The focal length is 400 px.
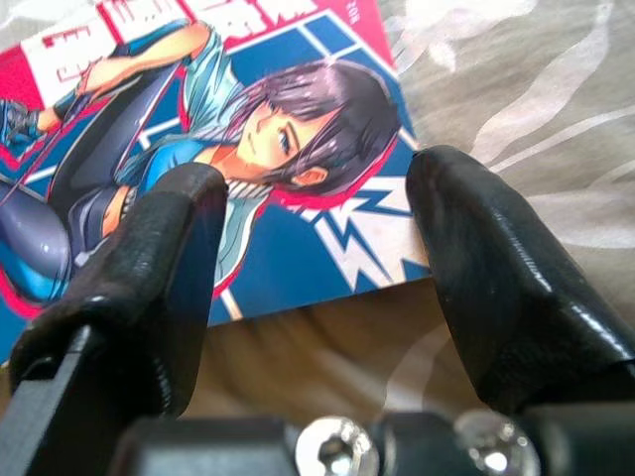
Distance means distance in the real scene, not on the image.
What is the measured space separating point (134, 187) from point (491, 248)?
0.121 meters

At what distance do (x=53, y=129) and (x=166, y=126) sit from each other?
5.7 cm

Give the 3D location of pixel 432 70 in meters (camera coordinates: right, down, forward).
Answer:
(0.038, -0.052, 0.125)

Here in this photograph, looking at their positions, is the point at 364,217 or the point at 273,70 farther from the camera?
the point at 273,70

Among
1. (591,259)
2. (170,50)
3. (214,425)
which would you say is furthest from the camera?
(170,50)

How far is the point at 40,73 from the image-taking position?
6.89 inches

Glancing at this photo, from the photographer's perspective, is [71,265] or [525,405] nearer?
[525,405]

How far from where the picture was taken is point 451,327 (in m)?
0.089

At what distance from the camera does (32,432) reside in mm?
47

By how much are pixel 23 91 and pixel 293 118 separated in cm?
13.5

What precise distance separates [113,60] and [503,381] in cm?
17.9

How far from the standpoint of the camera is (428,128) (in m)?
0.120

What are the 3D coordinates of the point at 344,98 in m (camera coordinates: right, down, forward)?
(0.010, -0.043, 0.122)

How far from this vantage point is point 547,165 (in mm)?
107

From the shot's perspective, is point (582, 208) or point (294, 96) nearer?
point (582, 208)

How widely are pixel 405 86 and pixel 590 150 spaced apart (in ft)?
0.183

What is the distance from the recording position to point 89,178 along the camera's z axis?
14.7cm

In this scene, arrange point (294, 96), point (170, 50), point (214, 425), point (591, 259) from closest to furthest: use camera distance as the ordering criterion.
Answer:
point (214, 425), point (591, 259), point (294, 96), point (170, 50)

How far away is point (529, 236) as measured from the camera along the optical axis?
60 millimetres

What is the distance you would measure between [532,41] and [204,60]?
0.111 meters

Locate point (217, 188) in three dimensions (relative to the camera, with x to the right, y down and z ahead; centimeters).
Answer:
(-2.3, -1.1, 9.4)

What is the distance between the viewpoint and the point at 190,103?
142 mm

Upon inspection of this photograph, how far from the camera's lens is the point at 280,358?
0.392 ft
